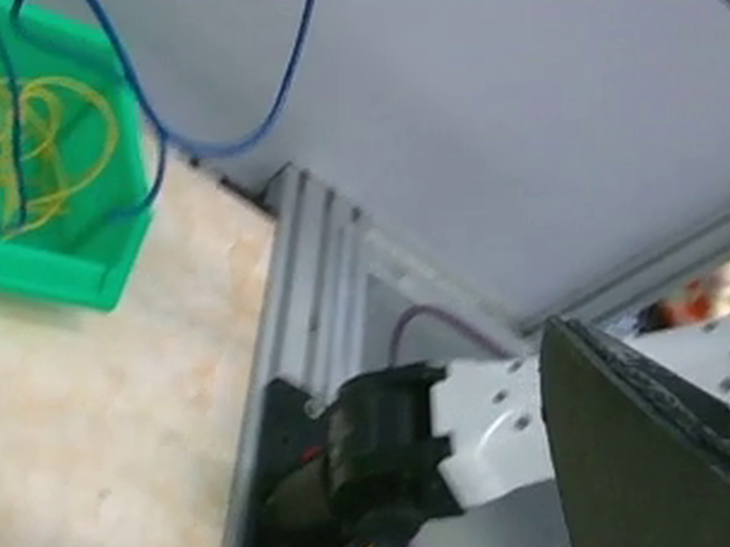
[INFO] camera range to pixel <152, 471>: 62cm
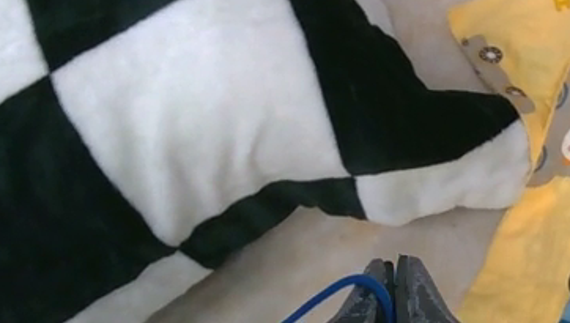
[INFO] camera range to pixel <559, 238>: 43cm
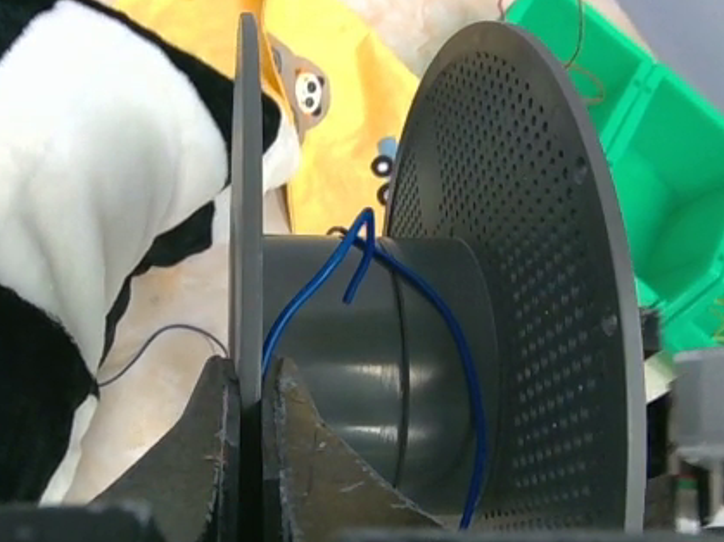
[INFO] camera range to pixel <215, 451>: 9cm
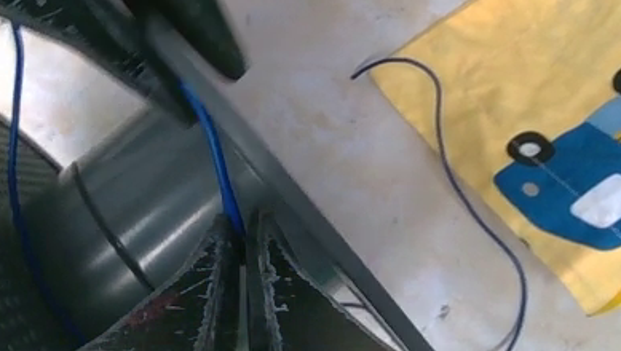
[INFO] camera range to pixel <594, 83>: 29cm
